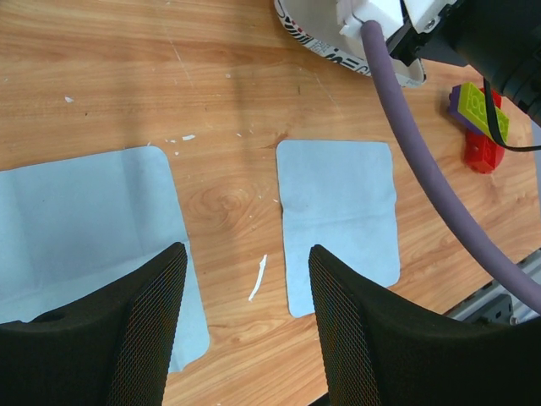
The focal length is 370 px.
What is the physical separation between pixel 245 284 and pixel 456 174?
311 millimetres

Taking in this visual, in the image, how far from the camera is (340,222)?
310 mm

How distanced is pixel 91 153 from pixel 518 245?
1.887 feet

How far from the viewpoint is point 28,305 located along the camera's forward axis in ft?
0.56

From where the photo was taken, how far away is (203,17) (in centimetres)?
23.7

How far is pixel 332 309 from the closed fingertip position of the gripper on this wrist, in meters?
0.05

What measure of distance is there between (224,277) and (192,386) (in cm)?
7.0

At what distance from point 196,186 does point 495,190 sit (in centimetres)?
43.6

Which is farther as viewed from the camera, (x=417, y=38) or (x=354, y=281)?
(x=417, y=38)

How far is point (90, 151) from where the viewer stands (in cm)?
19.1

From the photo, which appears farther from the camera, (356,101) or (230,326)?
(356,101)

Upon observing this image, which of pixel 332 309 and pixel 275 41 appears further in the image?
pixel 275 41

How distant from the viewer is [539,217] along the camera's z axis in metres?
0.59

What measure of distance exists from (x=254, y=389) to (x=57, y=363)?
228 mm

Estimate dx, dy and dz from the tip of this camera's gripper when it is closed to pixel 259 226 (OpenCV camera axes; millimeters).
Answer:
(2, -4, 109)

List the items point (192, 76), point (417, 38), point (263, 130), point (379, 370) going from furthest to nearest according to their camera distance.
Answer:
point (263, 130) → point (192, 76) → point (417, 38) → point (379, 370)

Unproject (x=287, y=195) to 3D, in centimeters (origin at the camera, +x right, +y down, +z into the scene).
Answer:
(1.2, -0.5, 27.5)

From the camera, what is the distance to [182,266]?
5.55 inches

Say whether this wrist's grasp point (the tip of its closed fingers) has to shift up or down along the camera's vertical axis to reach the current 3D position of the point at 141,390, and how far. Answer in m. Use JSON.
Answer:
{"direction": "down", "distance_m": 0.027}

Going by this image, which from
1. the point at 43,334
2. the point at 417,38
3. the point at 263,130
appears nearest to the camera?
the point at 43,334

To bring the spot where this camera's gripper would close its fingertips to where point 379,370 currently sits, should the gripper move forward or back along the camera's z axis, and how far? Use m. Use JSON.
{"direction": "back", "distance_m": 0.077}

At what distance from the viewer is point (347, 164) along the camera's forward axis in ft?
1.04

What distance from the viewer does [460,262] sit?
1.418 feet

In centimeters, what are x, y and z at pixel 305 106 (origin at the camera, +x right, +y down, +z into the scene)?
(2.7, -7.5, 29.1)

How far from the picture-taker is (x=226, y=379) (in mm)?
237

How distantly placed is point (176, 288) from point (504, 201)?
0.52 m

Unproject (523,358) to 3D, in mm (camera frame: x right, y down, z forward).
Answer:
(27, 17, 40)
